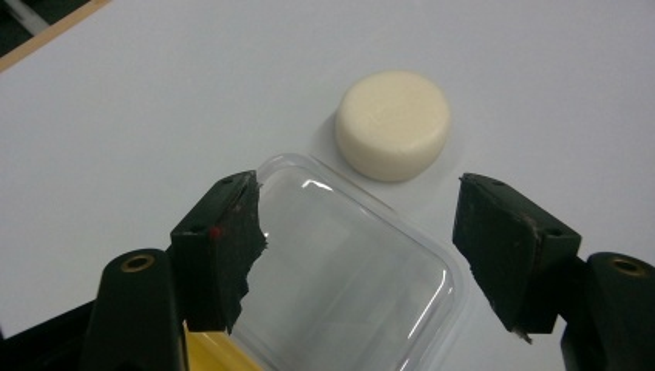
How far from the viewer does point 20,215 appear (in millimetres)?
212

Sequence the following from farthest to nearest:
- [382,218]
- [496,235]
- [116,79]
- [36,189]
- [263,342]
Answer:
[116,79], [36,189], [382,218], [263,342], [496,235]

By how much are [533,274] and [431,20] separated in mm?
255

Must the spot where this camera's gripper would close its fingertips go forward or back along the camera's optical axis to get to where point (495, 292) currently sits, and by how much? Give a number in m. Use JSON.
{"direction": "back", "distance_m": 0.032}

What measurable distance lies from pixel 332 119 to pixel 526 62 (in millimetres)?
150

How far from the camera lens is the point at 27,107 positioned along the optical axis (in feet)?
0.826

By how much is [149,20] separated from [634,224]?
0.381 m

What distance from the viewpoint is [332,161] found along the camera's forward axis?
0.709 feet

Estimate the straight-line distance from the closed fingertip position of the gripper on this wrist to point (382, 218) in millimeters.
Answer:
88

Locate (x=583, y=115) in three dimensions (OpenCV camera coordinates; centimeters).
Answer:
(17.0, -4.7, 22.2)

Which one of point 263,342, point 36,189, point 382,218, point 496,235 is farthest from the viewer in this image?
point 36,189

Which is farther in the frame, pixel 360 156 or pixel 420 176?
pixel 420 176

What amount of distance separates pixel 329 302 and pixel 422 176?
9.3 centimetres

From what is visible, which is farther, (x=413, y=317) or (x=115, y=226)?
(x=115, y=226)

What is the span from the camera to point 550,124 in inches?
8.66

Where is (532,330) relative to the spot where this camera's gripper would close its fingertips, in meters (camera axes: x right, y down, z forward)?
(0.035, 0.024, -0.040)

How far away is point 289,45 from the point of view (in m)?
0.265

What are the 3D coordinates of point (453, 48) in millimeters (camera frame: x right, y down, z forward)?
(96, -105, 255)

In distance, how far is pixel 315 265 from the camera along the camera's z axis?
187 millimetres

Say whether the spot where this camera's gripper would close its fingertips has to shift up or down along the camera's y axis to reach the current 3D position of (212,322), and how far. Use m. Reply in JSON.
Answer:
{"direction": "down", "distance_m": 0.022}

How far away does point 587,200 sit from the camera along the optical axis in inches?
7.70

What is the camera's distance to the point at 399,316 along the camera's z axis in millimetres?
173

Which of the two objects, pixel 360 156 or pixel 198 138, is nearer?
pixel 360 156

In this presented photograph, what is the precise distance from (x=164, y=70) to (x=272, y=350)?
220 mm

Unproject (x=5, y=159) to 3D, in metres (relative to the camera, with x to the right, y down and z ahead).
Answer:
(-0.224, -0.018, 0.232)

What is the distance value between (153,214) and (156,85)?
0.107 m

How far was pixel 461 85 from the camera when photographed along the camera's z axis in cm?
23.8
